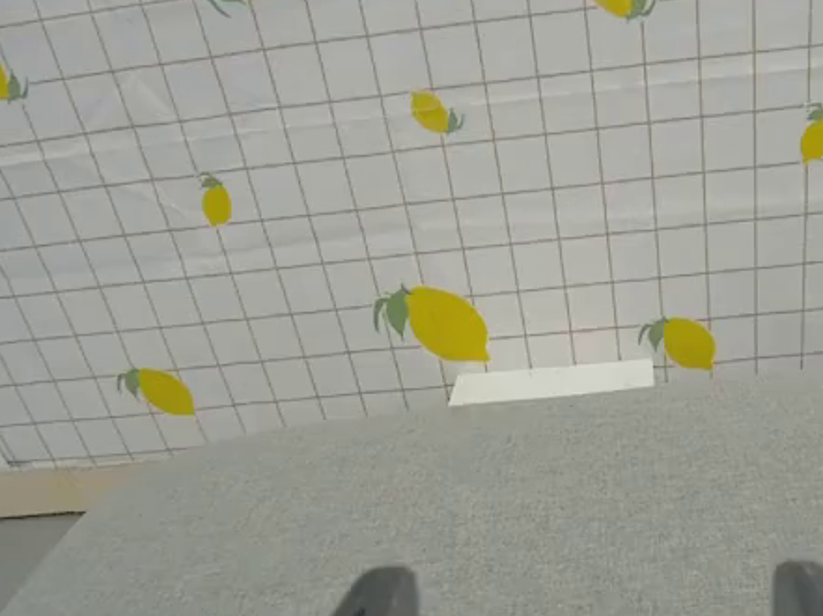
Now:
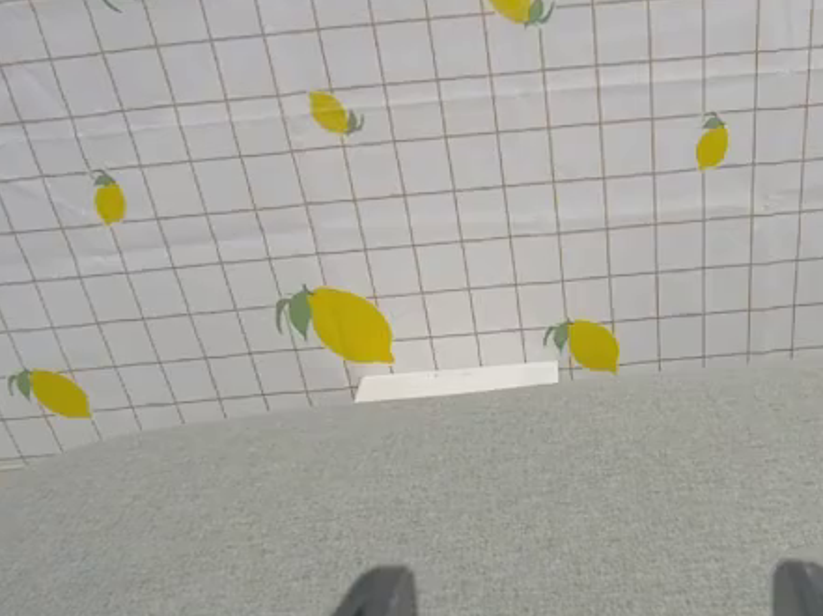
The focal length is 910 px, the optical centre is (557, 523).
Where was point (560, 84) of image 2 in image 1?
[662, 78]
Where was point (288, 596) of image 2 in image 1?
[420, 603]
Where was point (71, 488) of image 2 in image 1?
[196, 489]
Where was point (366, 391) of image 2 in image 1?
[461, 390]
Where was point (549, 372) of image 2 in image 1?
[644, 371]
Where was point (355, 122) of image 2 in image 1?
[456, 121]
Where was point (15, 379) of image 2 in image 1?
[124, 378]
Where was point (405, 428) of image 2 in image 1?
[525, 432]
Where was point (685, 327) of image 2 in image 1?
[784, 324]
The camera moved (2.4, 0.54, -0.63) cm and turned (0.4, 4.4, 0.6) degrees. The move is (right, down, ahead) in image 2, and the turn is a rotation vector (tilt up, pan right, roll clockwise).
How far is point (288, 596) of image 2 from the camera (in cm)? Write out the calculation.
Match in image 1: (420, 603)
Lens distortion: small
Without the rotation = (420, 603) rotated by (-0.4, -4.4, -0.6) degrees = (348, 612)
Parallax in x = 348 - 288 = 60 px
Pixels from centre = 348 - 557 = -209 px
Depth = (focal length · move right - pixels from centre · move ahead) / parallax = (910 · 2.4 - (-209) · (-0.63)) / 60 = (2184 - 131.67) / 60 = 2052.33 / 60 = 34.2 cm
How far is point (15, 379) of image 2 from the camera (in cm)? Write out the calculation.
Match in image 1: (124, 378)
Lens distortion: small
Without the rotation = (124, 378) rotated by (-0.4, -4.4, -0.6) degrees = (34, 384)
Parallax in x = 34 - 15 = 19 px
Pixels from centre = 34 - 557 = -523 px
Depth = (focal length · move right - pixels from centre · move ahead) / parallax = (910 · 2.4 - (-523) · (-0.63)) / 19 = (2184 - 329.49) / 19 = 1854.51 / 19 = 97.6 cm
